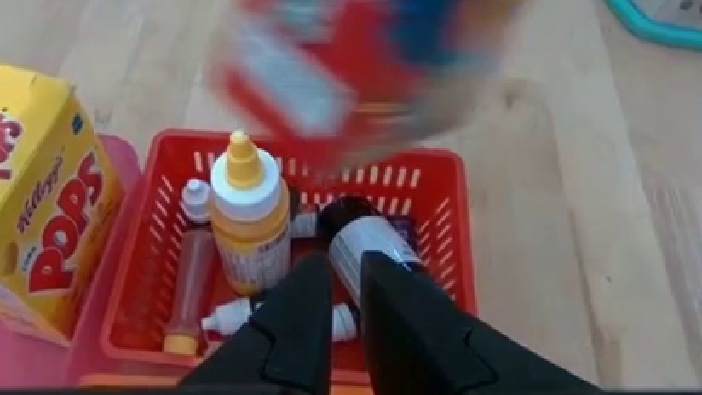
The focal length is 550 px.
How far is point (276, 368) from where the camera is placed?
0.063 metres

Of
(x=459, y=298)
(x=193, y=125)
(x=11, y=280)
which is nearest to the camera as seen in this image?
(x=11, y=280)

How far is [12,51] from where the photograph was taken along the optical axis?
0.354 m

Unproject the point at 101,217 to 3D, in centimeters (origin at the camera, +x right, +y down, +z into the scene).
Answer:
(-10.8, 0.9, 23.0)

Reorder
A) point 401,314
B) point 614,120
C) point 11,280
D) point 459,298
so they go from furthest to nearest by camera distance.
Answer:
point 614,120 → point 459,298 → point 11,280 → point 401,314

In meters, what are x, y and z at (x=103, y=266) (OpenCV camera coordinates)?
(-0.103, 0.029, 0.220)

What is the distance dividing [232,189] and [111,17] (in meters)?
0.250

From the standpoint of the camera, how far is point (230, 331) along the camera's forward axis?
0.858 ft

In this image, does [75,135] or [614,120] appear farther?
[614,120]

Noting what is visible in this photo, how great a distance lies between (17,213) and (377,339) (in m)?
0.147

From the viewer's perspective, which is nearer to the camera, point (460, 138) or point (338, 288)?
point (338, 288)

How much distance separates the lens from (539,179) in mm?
340

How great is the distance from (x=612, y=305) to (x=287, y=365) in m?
0.281

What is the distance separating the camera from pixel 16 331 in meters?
0.259

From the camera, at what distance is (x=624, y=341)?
0.966 ft

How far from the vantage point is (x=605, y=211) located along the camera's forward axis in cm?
33.2

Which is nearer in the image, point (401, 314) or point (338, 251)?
point (401, 314)

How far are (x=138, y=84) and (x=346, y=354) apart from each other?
0.218 metres

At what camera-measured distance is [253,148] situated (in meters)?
0.193

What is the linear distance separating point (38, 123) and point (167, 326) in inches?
4.65

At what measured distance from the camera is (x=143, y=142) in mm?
327

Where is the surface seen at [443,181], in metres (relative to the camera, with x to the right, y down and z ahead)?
(0.045, -0.008, 0.277)

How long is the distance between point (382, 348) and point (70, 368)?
164 millimetres
